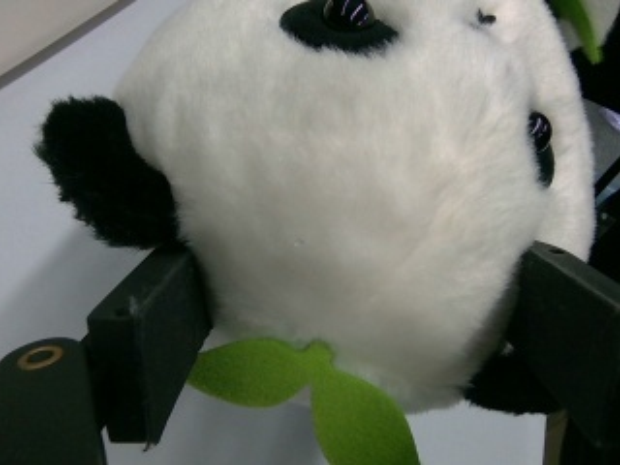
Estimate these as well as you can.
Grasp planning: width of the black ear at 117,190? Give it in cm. 1.5
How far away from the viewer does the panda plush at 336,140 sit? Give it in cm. 7.1
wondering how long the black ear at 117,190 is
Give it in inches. 1.2
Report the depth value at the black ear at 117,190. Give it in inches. 3.0
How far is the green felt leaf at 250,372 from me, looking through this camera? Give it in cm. 8.4
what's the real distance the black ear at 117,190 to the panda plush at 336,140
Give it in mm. 41
